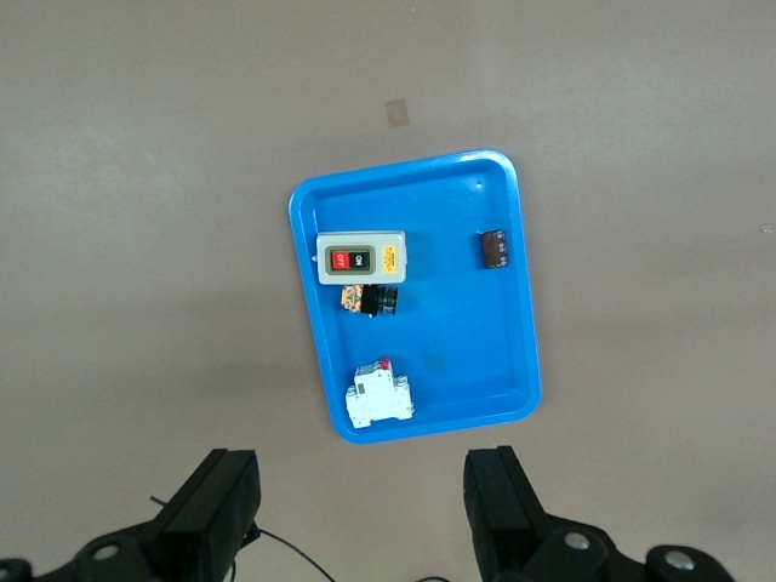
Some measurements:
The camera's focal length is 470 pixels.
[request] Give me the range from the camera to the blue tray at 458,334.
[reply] 59.7 centimeters
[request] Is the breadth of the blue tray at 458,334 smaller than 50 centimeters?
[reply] yes
